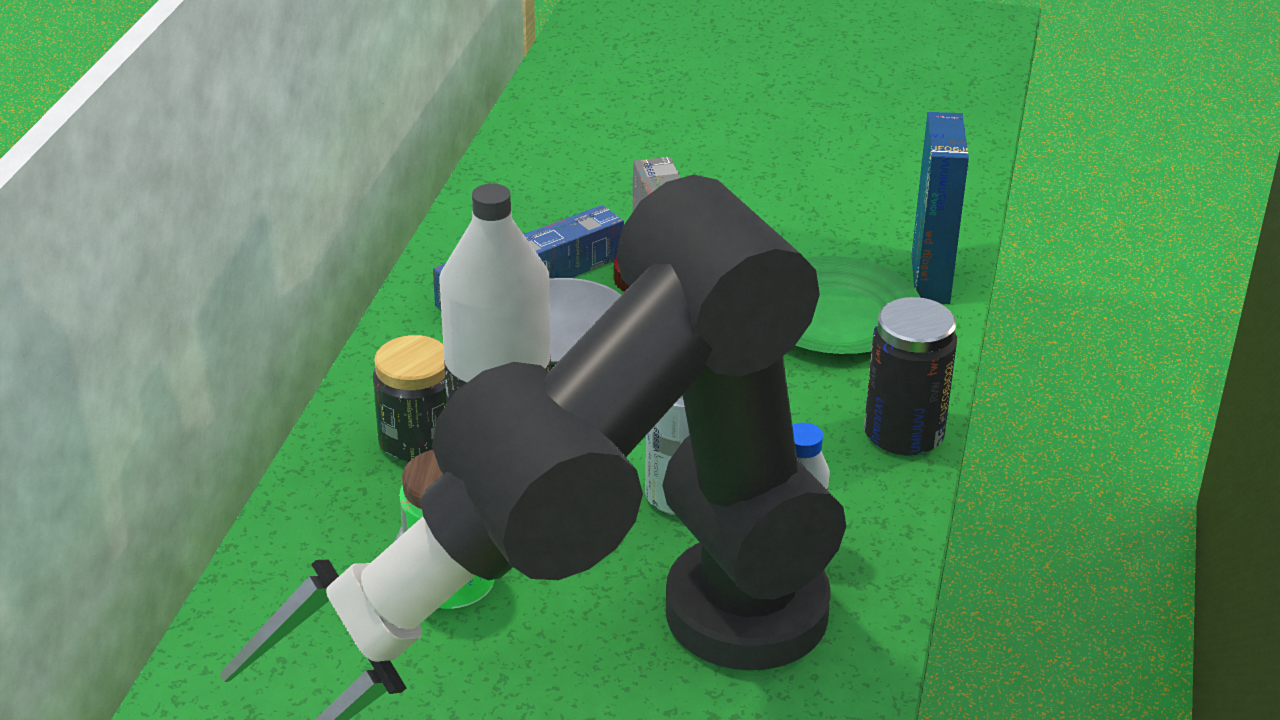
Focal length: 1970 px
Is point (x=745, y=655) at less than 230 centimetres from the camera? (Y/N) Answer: Y
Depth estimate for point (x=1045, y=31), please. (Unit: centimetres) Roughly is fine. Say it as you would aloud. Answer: four hundred thirteen centimetres
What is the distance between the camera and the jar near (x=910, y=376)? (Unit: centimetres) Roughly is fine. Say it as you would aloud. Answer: one hundred seventy-one centimetres
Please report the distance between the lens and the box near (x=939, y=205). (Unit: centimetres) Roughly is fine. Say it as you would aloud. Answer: one hundred ninety centimetres
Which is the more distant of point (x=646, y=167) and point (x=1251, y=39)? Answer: point (x=1251, y=39)
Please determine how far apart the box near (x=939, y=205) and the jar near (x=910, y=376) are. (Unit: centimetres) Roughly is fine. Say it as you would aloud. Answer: twenty-five centimetres
